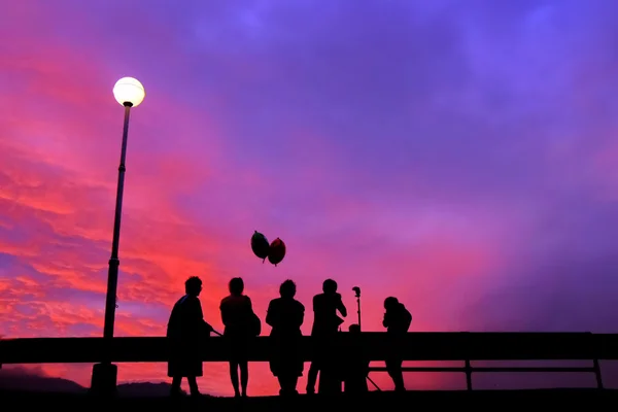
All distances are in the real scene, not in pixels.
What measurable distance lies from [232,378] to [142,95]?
18.8 ft

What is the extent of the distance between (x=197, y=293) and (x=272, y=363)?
69.6 inches

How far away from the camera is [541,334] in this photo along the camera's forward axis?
11648 mm

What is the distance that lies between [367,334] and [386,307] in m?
0.66

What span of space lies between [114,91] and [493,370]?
899 cm

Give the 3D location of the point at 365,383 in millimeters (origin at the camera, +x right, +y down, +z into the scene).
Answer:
(987, 3122, 10883)

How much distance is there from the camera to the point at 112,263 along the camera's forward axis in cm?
1101

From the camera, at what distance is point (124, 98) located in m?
11.9

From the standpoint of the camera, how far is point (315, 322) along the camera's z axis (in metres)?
10.5

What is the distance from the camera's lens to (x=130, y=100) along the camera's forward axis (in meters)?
11.9

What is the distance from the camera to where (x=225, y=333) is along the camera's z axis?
10.0 meters

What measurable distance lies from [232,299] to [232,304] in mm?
86

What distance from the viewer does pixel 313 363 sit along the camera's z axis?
10469mm

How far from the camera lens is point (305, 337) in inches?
440

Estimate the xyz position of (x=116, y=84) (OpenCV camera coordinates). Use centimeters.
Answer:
(-369, -233, 1191)

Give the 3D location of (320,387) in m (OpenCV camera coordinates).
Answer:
(0.20, 3.11, 10.61)

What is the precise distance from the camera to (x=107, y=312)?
1061cm
